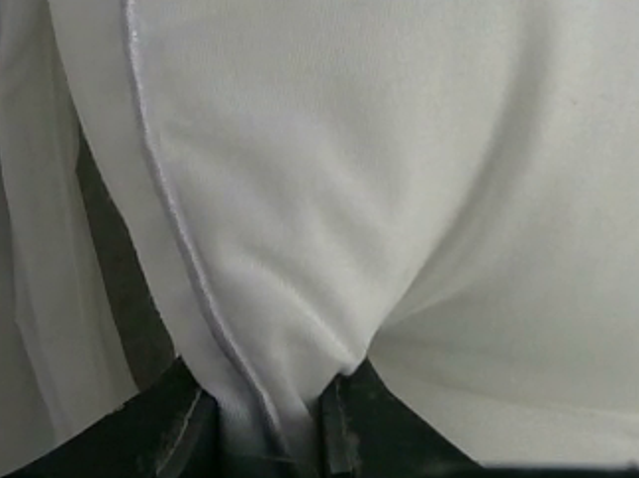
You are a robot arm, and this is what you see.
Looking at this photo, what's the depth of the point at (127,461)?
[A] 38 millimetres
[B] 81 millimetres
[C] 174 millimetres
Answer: B
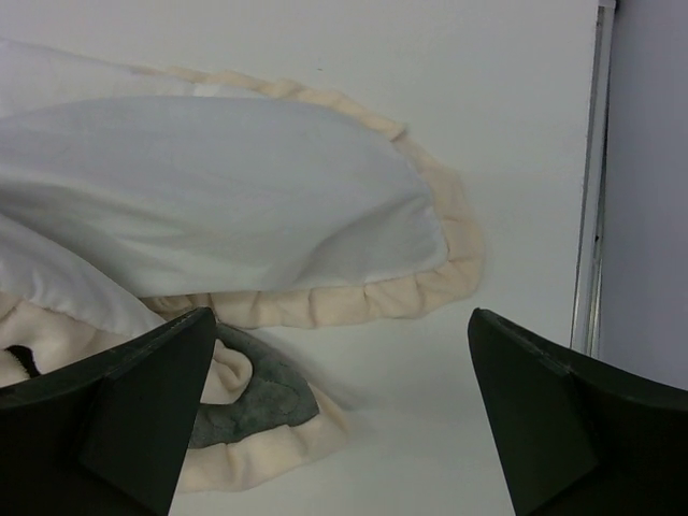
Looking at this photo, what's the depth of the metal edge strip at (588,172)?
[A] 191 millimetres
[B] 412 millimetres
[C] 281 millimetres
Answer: B
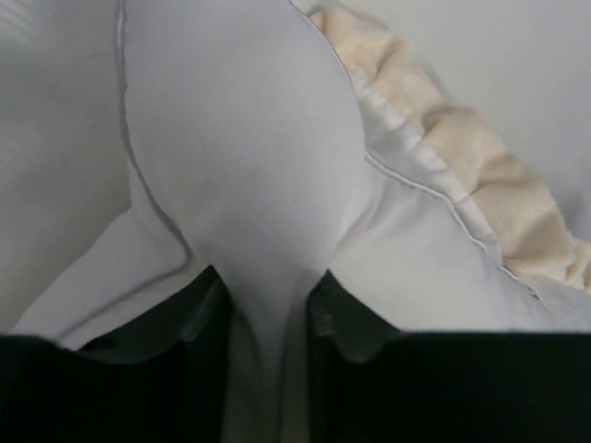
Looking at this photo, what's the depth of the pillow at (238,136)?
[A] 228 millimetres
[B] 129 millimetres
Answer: B
